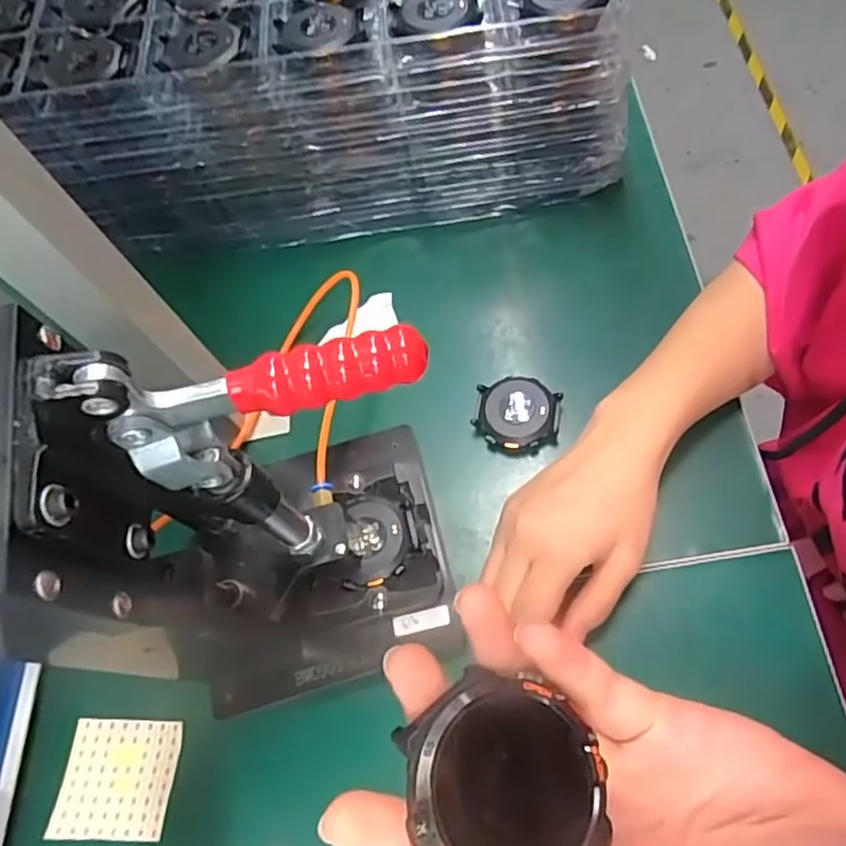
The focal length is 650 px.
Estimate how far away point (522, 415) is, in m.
0.41
